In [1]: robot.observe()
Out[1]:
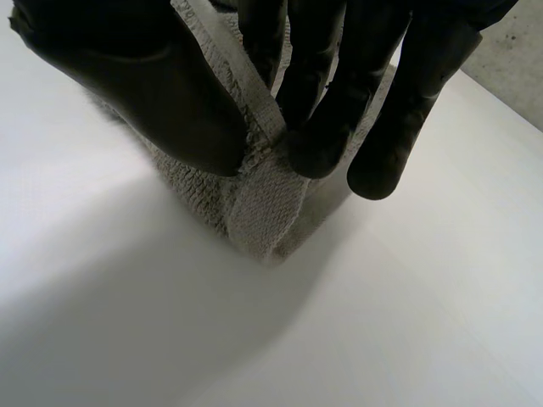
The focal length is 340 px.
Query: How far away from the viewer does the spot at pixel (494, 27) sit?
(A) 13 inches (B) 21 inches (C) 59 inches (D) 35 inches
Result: (B)
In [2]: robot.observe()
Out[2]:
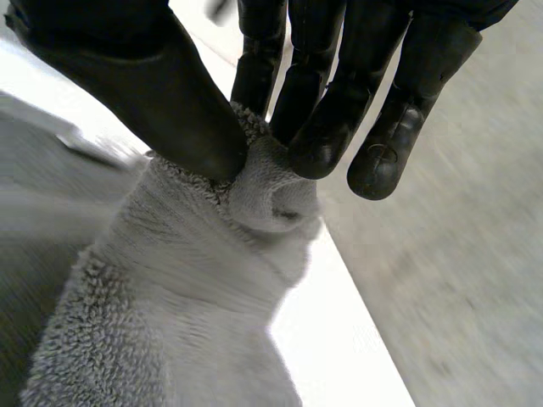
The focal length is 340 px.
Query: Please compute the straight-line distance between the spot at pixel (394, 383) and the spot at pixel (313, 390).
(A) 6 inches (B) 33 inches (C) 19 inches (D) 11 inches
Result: (D)
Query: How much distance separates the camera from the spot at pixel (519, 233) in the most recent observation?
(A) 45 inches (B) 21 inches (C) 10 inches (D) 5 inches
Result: (B)
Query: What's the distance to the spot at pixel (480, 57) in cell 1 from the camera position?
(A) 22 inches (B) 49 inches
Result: (A)
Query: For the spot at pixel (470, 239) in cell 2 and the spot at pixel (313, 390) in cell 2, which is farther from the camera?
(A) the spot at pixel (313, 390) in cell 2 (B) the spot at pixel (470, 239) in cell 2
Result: (B)
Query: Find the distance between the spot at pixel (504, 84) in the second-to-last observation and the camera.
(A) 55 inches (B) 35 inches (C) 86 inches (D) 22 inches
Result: (D)
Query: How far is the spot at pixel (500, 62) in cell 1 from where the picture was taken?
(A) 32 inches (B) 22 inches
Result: (B)
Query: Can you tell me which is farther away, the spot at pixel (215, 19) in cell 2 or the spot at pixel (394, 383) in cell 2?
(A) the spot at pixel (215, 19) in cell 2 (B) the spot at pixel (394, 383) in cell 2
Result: (A)
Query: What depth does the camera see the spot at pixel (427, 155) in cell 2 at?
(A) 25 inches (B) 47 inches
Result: (A)
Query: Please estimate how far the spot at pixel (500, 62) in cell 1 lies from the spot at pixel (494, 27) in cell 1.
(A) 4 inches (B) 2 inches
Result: (B)
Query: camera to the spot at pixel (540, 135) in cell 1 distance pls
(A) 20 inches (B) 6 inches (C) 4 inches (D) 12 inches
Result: (A)
